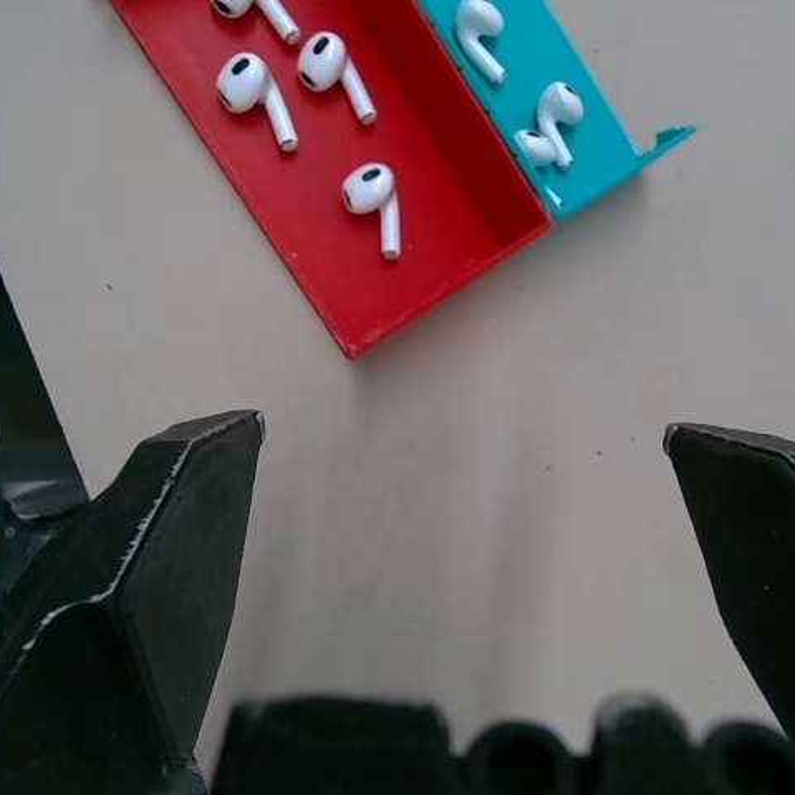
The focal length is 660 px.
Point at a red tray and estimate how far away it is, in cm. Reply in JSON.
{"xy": [472, 211], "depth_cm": 22.4}
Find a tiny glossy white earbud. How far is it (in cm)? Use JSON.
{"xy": [370, 189], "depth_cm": 20.4}
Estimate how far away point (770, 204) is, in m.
0.267
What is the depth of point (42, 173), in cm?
18.9
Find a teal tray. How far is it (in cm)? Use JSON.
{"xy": [535, 50], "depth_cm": 23.9}
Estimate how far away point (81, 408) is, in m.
0.185
